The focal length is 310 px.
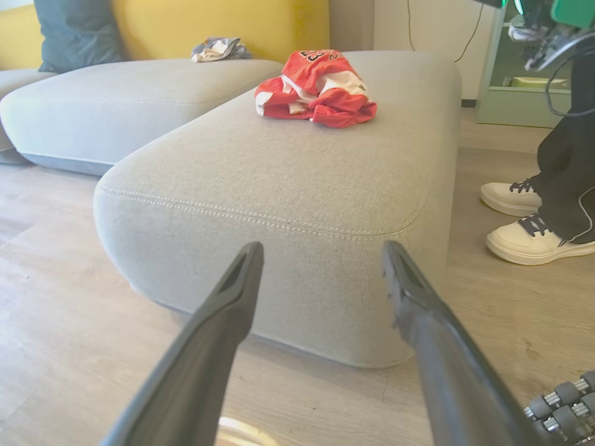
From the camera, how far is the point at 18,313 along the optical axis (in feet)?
2.54

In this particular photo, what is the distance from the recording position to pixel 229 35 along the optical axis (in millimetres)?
1259

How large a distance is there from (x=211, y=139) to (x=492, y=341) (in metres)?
0.64

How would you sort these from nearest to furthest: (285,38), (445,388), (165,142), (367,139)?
1. (445,388)
2. (367,139)
3. (165,142)
4. (285,38)

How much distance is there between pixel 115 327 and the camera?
0.71 m

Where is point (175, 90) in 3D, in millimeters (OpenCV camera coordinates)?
(-348, -382, 899)

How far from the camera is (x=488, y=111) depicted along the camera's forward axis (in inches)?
54.63

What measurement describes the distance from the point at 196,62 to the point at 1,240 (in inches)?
34.03

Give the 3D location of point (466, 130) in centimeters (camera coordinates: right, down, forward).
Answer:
(81.0, -44.7, 136.9)

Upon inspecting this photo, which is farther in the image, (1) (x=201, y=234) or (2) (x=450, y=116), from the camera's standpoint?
(2) (x=450, y=116)

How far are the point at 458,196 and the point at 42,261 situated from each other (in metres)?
1.27

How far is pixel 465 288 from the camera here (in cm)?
67.3

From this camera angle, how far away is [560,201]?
2.078ft

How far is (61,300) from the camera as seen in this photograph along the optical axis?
0.79 m

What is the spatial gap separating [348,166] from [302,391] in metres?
0.40

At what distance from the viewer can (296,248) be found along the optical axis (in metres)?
0.36

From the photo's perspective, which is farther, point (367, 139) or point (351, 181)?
point (367, 139)

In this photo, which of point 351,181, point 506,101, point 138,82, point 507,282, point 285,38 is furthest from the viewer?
point 506,101

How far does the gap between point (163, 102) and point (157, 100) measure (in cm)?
2.6

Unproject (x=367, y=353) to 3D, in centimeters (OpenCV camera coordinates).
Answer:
(9.6, 17.9, 41.3)

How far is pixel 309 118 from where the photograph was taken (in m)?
0.53

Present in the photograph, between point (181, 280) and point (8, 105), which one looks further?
point (8, 105)

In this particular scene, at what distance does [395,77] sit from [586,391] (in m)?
0.70
